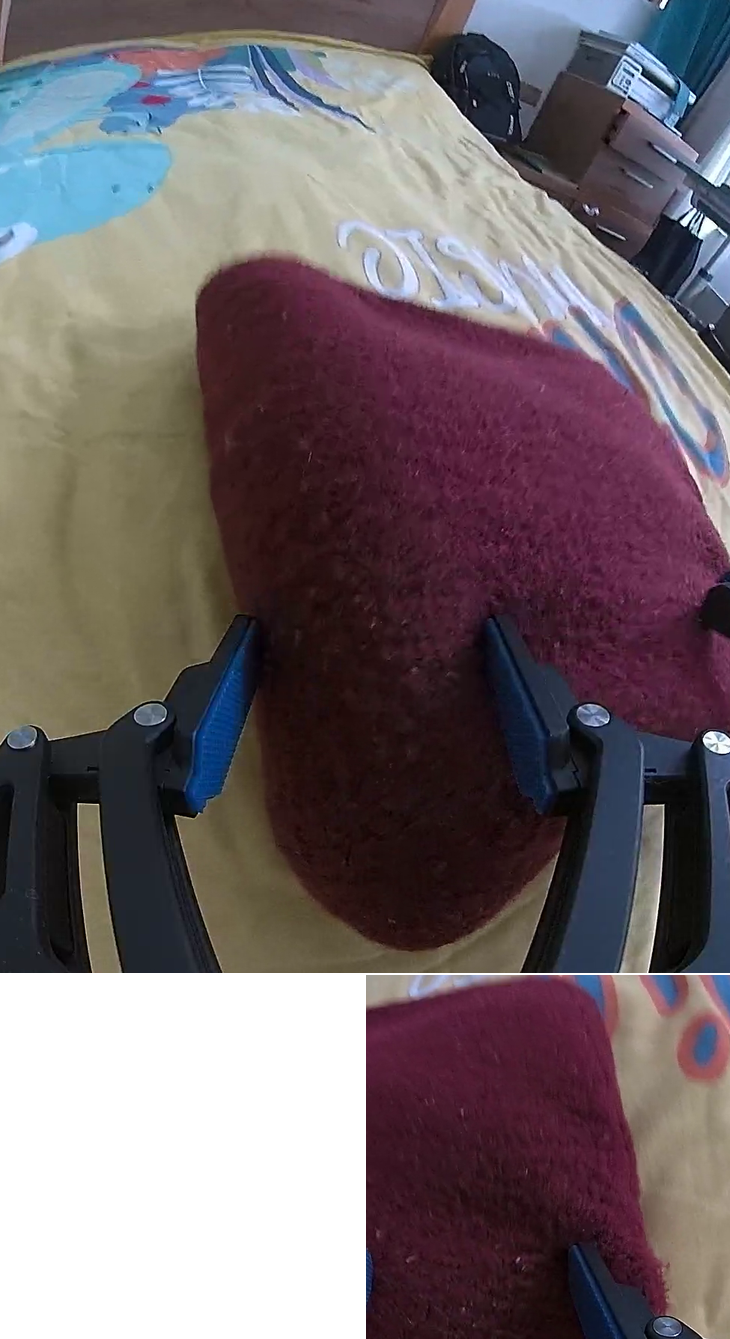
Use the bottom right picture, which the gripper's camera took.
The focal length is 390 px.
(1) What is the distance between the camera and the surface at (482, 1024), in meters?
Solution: 0.170m
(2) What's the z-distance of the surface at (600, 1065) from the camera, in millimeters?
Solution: 158mm
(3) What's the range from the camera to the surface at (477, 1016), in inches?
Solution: 6.8in
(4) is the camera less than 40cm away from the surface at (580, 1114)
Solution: Yes
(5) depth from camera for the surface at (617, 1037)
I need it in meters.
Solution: 0.222m
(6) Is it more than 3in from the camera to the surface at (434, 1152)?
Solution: Yes
